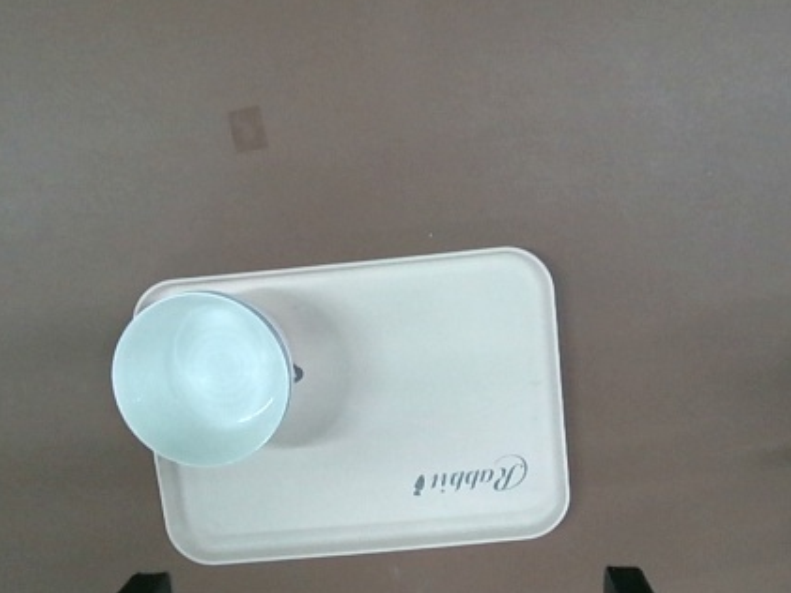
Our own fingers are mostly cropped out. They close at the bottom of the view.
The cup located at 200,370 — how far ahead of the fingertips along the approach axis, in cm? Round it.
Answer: 36 centimeters
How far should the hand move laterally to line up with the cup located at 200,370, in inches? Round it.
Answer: left 6 inches
